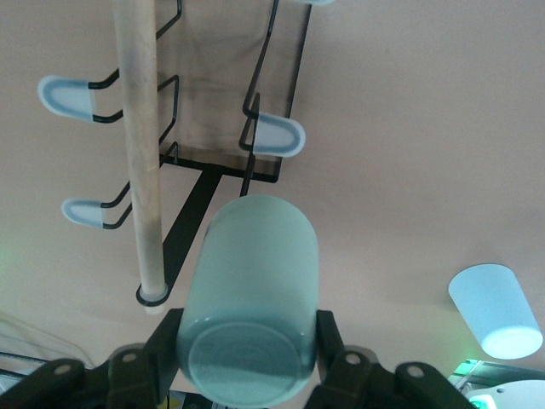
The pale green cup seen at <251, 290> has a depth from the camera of 130 mm.
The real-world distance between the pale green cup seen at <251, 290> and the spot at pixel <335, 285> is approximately 320 mm.
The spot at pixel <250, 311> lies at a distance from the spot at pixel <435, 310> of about 403 mm.
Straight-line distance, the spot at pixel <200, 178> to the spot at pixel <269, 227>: 165 mm.
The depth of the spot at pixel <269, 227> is 169 mm.
